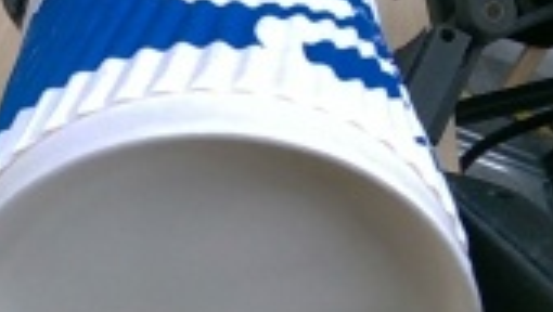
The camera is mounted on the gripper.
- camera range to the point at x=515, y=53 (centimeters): 179.5
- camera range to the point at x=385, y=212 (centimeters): 6.9
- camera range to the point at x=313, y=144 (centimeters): 6.5
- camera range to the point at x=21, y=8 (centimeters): 14.5
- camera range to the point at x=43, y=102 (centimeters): 7.0
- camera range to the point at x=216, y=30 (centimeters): 7.4
